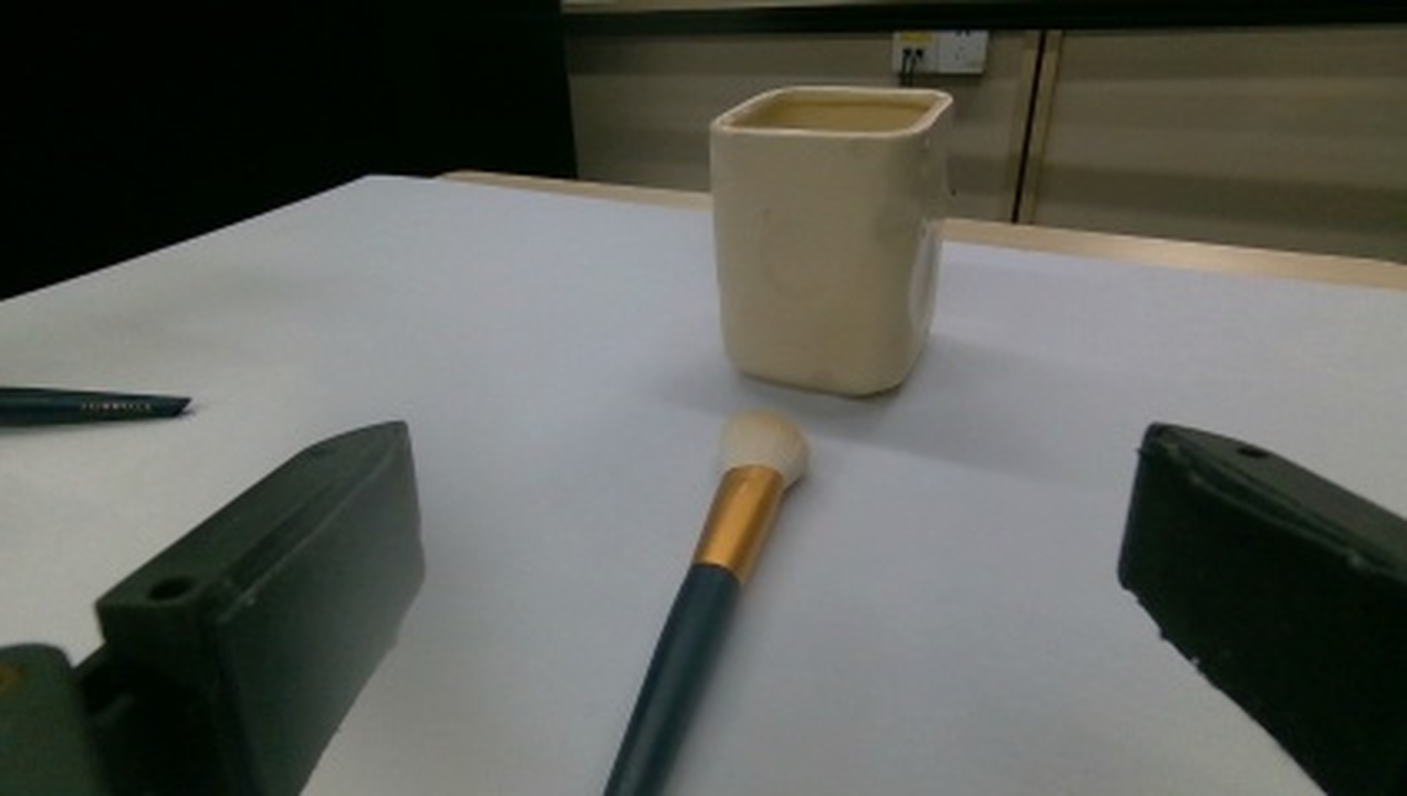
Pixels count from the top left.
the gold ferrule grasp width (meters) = 0.019
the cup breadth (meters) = 0.086
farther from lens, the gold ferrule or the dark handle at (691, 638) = gold ferrule
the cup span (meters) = 0.132
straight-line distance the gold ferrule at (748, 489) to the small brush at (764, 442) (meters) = 0.022
